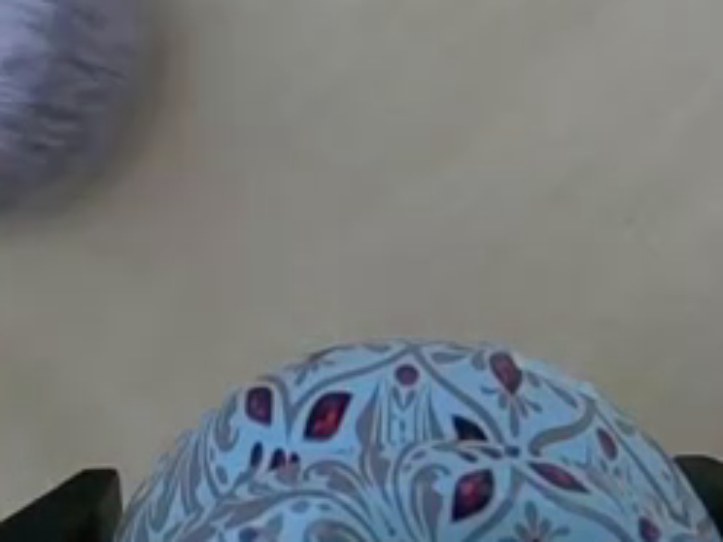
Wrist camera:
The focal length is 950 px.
Which sits in front relative to the camera, the spot at pixel (x=412, y=441) or the spot at pixel (x=16, y=324)?
The spot at pixel (x=412, y=441) is closer to the camera.
Which sits in front relative to the camera, the spot at pixel (x=704, y=284) or the spot at pixel (x=112, y=517)?
The spot at pixel (x=112, y=517) is closer to the camera.
How far off is the spot at pixel (x=467, y=45) from whoever took this picture? Round it.
Depth: 0.14 m.
